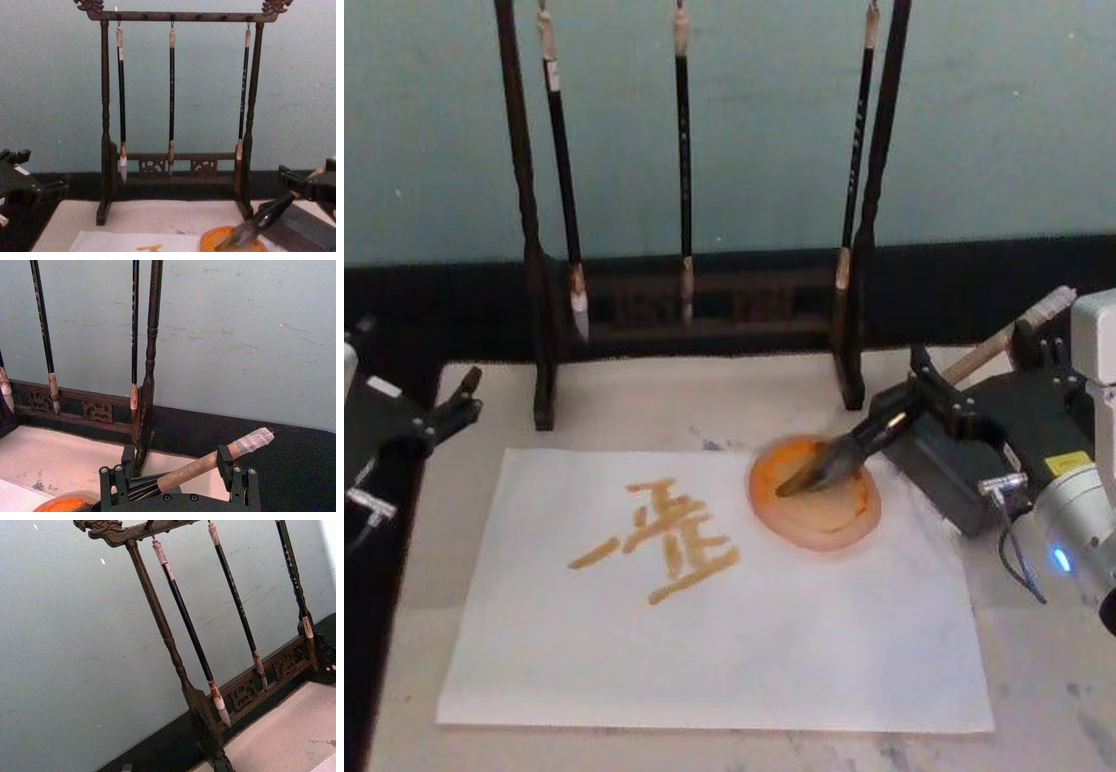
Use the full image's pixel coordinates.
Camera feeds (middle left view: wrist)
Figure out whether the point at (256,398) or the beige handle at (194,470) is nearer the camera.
beige handle at (194,470)
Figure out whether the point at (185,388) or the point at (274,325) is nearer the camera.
point at (274,325)
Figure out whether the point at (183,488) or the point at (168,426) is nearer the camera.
point at (183,488)
